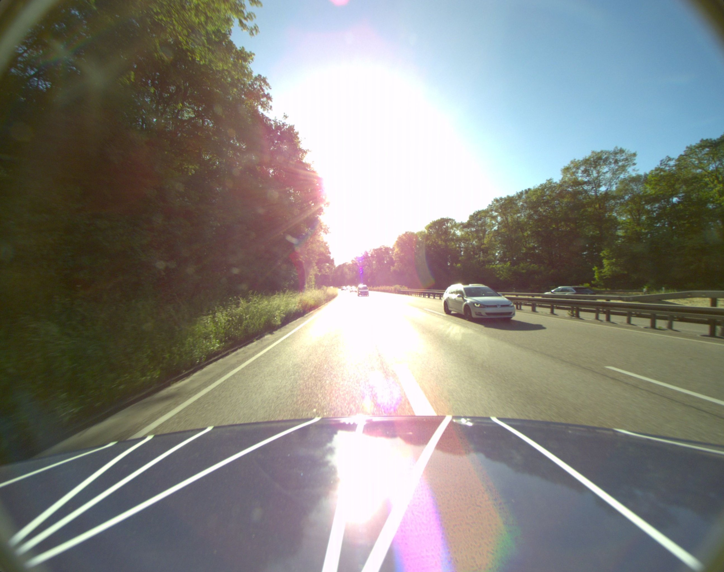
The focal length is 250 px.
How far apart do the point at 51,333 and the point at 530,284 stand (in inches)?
2481

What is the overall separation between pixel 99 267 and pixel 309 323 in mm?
7324

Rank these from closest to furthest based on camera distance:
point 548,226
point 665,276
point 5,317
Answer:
1. point 5,317
2. point 665,276
3. point 548,226

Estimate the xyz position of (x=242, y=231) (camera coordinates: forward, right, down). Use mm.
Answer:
(15038, -7188, -3395)

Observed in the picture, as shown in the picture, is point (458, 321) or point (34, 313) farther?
point (458, 321)

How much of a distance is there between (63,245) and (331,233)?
3766 centimetres

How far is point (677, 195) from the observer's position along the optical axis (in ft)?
146

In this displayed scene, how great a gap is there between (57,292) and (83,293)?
6.64ft

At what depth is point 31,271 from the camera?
18.2ft

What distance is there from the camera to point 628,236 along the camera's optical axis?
57.9 metres

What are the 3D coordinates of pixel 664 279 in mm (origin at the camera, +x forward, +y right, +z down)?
(35551, 42137, -1359)

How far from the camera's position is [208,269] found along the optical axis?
11609 millimetres

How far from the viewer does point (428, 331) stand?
9.15 m

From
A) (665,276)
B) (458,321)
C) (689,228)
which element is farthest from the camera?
(689,228)

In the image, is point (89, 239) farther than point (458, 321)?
No

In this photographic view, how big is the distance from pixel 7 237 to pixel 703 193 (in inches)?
3190

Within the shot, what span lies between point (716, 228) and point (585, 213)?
641 inches

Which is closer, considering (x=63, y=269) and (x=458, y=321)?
(x=63, y=269)

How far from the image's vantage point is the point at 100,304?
672 centimetres

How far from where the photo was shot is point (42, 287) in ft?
19.5

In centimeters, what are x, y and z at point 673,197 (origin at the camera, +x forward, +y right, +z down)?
(4456, 5440, -1600)

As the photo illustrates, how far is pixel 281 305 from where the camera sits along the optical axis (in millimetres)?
11389

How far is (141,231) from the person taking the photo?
8297mm
